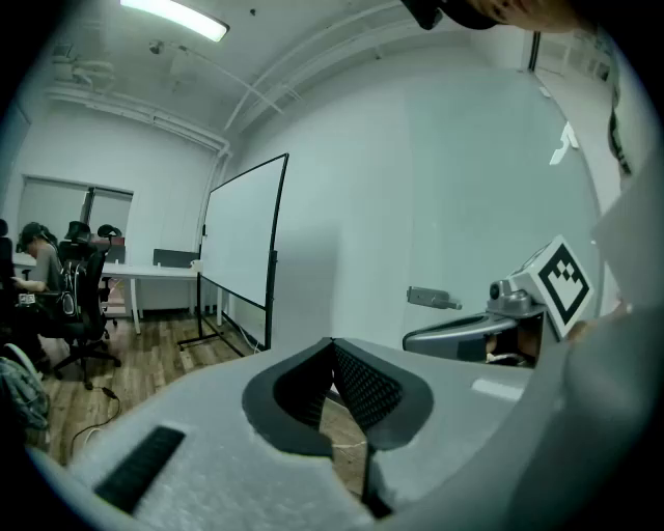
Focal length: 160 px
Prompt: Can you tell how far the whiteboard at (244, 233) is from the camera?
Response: 934 millimetres

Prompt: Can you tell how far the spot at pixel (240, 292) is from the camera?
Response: 927 millimetres

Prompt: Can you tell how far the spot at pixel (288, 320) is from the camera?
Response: 1333 millimetres

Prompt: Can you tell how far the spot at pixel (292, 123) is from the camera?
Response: 1628 millimetres

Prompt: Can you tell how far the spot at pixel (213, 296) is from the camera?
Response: 2245 millimetres

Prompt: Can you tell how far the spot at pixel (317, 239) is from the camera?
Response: 1210 millimetres

